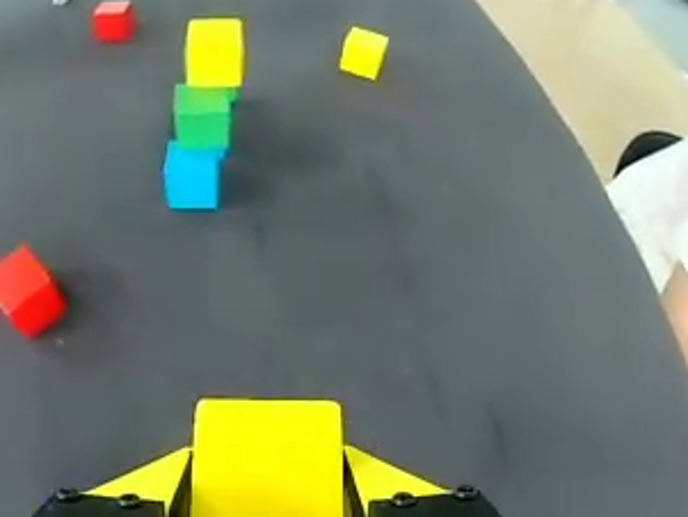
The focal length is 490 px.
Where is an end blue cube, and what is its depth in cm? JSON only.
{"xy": [190, 168], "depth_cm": 26.7}
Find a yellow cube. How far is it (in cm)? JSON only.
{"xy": [216, 37], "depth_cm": 24.2}
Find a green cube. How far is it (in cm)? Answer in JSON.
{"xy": [202, 110], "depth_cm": 25.0}
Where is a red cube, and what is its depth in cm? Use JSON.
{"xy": [19, 282], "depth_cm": 21.7}
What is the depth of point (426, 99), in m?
0.373
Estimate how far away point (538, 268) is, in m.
0.289
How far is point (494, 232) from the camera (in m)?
0.300
